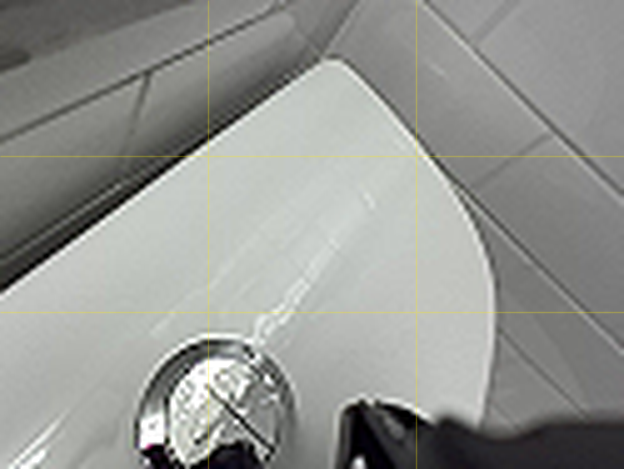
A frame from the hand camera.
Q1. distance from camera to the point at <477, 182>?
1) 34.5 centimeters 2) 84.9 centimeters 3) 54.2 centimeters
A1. 1)

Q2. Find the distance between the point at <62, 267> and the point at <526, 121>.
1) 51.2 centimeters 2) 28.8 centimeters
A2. 2)

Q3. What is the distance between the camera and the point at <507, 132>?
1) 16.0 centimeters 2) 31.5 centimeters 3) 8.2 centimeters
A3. 2)

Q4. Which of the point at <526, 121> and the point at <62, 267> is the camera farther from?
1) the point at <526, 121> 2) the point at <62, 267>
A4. 1)

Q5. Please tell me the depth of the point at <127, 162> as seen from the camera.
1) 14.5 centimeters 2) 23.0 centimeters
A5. 2)

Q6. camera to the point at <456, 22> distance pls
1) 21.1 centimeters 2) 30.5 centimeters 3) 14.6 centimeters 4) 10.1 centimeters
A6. 2)

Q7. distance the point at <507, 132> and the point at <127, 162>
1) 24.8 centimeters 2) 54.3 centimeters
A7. 1)

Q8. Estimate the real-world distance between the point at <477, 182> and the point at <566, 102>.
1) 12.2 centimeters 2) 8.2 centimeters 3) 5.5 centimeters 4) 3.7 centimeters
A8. 2)

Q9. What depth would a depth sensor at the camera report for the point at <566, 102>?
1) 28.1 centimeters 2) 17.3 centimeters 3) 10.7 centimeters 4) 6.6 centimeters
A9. 1)

